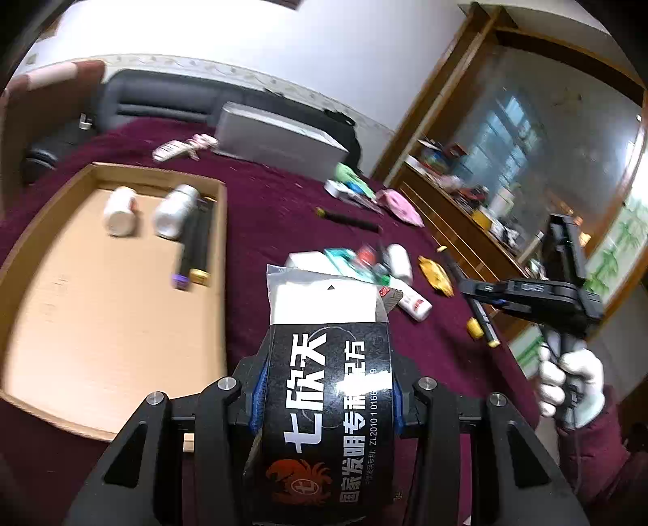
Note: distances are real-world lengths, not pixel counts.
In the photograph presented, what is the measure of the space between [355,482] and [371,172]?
2.086 m

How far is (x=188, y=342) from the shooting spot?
161 millimetres

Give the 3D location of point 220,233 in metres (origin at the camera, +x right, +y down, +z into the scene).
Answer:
(-0.099, -0.038, 0.218)

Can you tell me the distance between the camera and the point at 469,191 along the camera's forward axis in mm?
1106

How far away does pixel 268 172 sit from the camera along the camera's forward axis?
1.536 feet

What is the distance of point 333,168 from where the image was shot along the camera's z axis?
0.534 m

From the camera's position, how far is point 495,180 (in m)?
1.080

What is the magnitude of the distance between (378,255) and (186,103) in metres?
1.373

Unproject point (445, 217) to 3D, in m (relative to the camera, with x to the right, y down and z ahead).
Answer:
(0.603, -0.285, 1.123)

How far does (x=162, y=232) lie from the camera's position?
209 millimetres

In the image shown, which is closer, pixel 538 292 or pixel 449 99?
pixel 538 292

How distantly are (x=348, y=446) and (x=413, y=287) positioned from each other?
0.359 meters

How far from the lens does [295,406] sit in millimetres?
73

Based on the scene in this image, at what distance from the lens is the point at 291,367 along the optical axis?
82 mm

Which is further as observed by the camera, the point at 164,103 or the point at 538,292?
the point at 164,103

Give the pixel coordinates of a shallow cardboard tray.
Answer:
[101,324]

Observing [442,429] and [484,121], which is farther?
[484,121]

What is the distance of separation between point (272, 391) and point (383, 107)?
2066 mm
